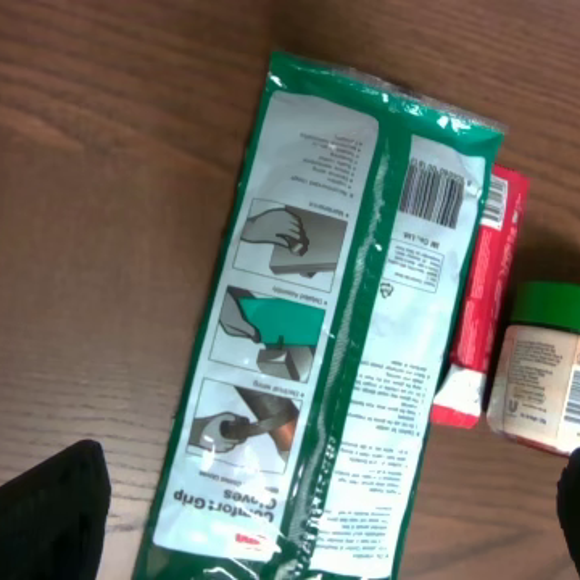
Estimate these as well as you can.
Q: Does nudging the barcode seen at column 430, row 192 on its right side, as the camera sees it, move it farther or closer, relative to the packet seen at column 281, row 505?
A: closer
Q: If you listed the objects in the order a Hebrew reader scans a line, which comes last, the barcode seen at column 430, row 192 or the packet seen at column 281, row 505?
A: the packet
Q: Cropping slivers off the image's upper edge, which object is lost sooner, the barcode seen at column 430, row 192 or the packet seen at column 281, row 505?
A: the barcode
